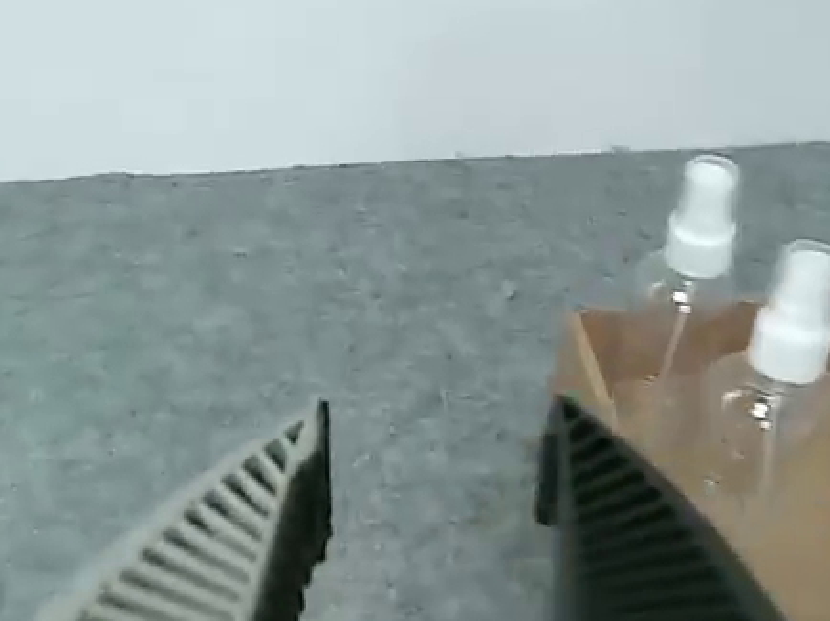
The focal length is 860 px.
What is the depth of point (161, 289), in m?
0.43
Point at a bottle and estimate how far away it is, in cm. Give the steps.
Pixel: (765, 388)
Edge pixels: (737, 354), (821, 406)
Size in pixels = sqrt((821 - 737)^2 + (406 - 354)^2) = 99 px
Real size: about 3.4 cm
Distance from the camera = focal length * real size / size in pixels = 860 * 3.4 / 99 = 29.5 cm
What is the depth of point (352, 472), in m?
0.36
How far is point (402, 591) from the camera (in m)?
0.33
